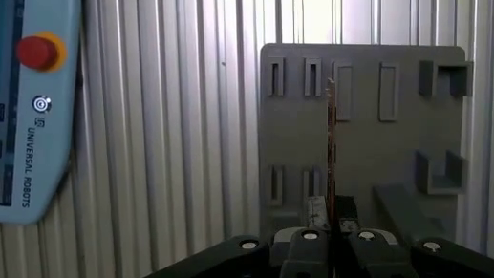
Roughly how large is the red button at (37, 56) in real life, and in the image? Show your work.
Actual span ≈ 3.0 cm
Opposite edges: (37, 36), (37, 70)
Span in the image = 70 − 36 = 34 px
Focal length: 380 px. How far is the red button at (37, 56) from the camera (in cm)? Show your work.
Distance from the camera = focal length × actual span / span in the image = 380 × 3.0 / 34 = 33.5 cm
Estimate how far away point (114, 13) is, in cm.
37.8
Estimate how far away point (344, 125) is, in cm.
38.3
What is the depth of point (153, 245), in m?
0.403
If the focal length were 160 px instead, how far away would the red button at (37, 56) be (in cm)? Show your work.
Distance from the camera = focal length × actual span / span in the image = 160 × 3.0 / 34 = 14.1 cm
